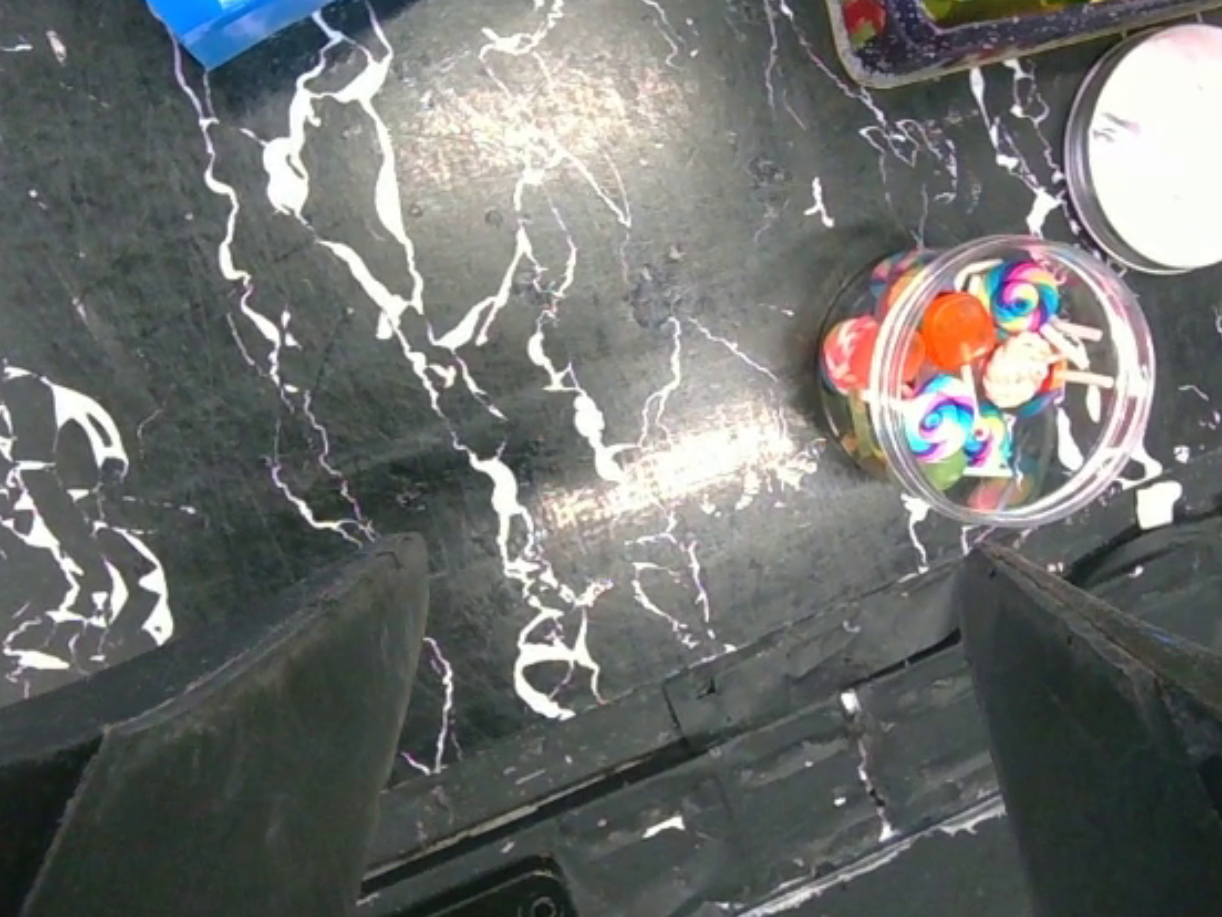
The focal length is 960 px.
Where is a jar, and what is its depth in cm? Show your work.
Position in the image: (986, 339)
Endpoints: (820, 380), (1154, 380)
Apparent size = 1154 − 820 = 334 px
True size ≈ 9.8 cm
Depth = focal length × true size / apparent size = 960 × 9.8 / 334 = 28.2 cm
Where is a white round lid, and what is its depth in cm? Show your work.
Position in the image: (1181, 129)
Endpoints: (1179, 27), (1179, 269)
Apparent size = 269 − 27 = 242 px
True size ≈ 8.1 cm
Depth = focal length × true size / apparent size = 960 × 8.1 / 242 = 32.1 cm
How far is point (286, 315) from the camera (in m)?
0.274
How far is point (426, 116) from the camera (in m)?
0.276
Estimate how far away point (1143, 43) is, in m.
0.317
